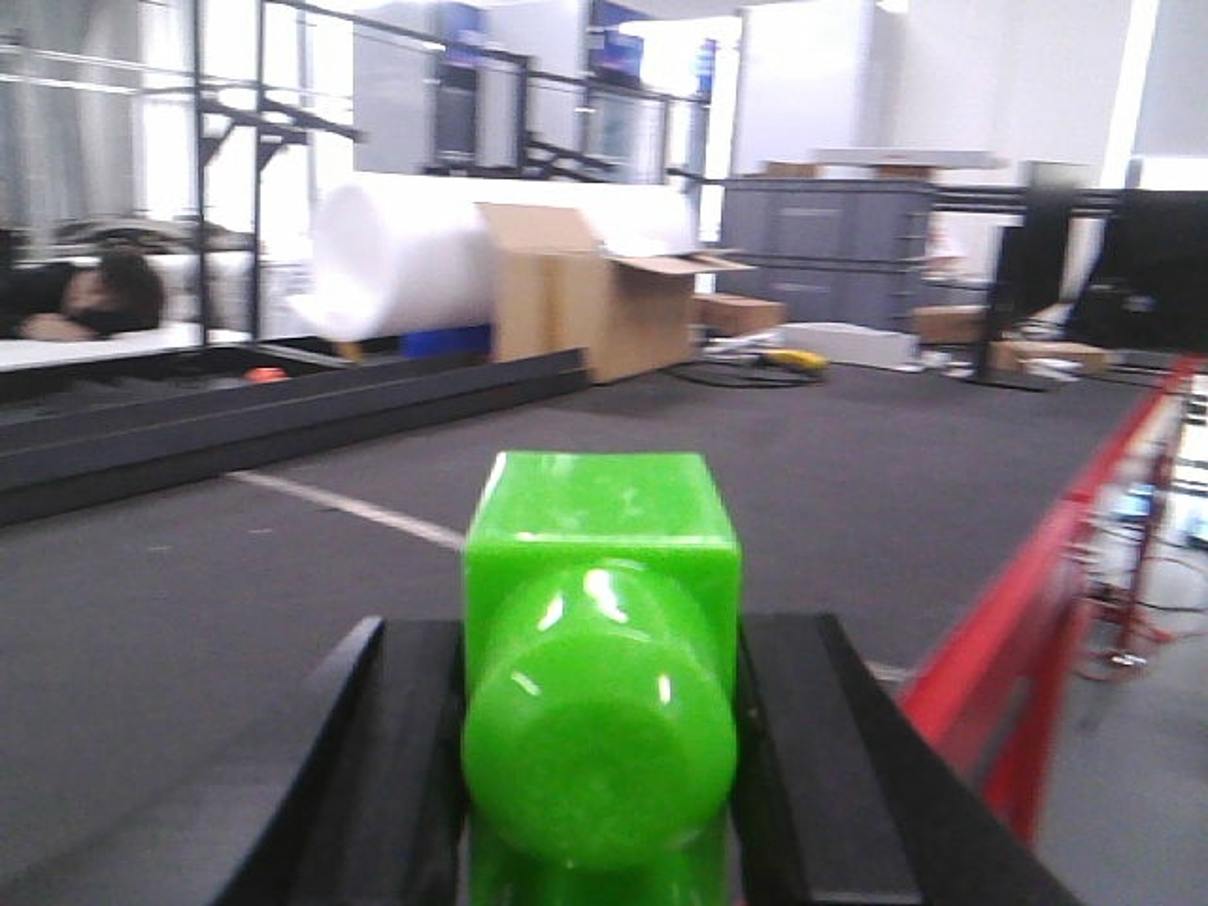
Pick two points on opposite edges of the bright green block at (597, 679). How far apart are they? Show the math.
Actual span ~ 2.9 cm
Opposite edges: (467, 678), (733, 681)
Apparent span = sqrt((733 - 467)**2 + (681 - 678)**2) = 266 px
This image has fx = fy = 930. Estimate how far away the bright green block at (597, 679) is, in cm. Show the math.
Distance = focal length * actual span / apparent span = 930 * 2.9 / 266 = 10.1 cm
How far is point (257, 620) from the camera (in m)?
0.805
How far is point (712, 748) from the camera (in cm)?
9.3
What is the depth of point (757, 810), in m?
0.095
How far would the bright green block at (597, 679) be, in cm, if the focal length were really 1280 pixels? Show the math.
Distance = focal length * actual span / apparent span = 1280 * 2.9 / 266 = 14.0 cm
